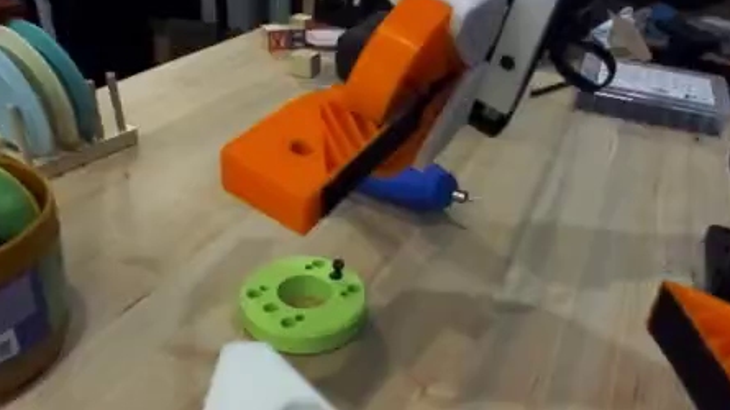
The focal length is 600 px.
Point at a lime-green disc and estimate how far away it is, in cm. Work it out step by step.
Position in the image: (302, 300)
Edges: (240, 305), (365, 305)
Apparent span = 365 - 240 = 125 px
Actual span ≈ 8.4 cm
Distance = focal length × actual span / apparent span = 600 × 8.4 / 125 = 40.3 cm
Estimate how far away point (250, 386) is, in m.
0.138
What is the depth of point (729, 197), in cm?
63.5
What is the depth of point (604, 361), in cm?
41.3
